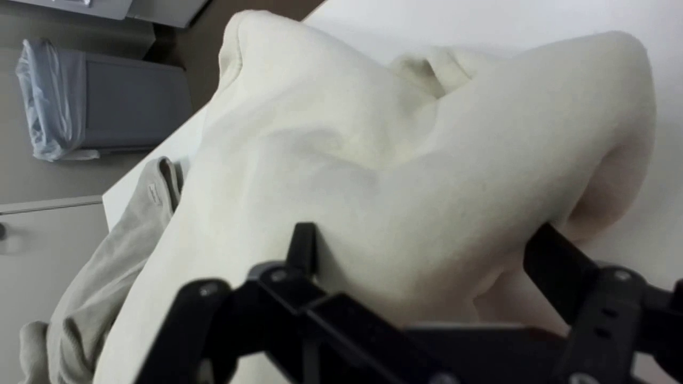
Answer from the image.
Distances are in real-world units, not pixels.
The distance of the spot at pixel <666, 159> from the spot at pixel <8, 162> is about 270.6 cm.
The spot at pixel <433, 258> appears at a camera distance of 13.3 cm.
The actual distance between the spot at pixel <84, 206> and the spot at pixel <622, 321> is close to 265.6 cm.
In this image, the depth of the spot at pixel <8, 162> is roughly 207.2 cm.
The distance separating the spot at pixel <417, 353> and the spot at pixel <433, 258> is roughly 6.0 cm.
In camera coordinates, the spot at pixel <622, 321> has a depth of 8.8 cm.
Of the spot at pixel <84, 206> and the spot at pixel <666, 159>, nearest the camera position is the spot at pixel <666, 159>.
